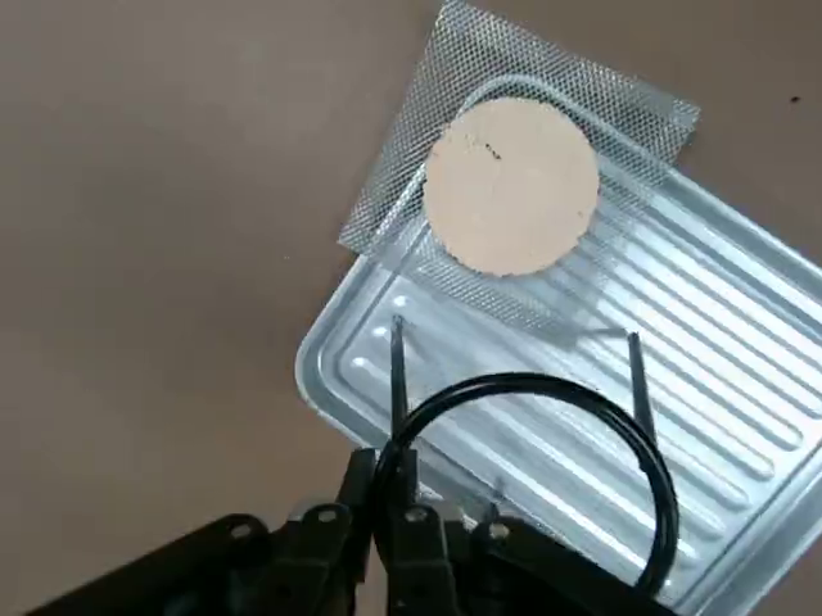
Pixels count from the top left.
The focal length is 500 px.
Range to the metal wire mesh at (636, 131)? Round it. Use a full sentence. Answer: Relative to the camera, the metal wire mesh at (636, 131) sits at a depth of 24 cm.
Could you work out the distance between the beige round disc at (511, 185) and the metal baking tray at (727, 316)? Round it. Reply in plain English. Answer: Straight-line distance, the beige round disc at (511, 185) to the metal baking tray at (727, 316): 12 cm.
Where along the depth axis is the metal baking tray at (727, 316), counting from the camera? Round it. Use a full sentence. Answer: In this image, the depth of the metal baking tray at (727, 316) is roughly 24 cm.
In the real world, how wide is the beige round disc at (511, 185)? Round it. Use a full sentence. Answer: The physical width of the beige round disc at (511, 185) comes out to 8 cm.
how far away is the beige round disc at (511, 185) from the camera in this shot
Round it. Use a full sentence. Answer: The beige round disc at (511, 185) sits 24 cm from the camera.
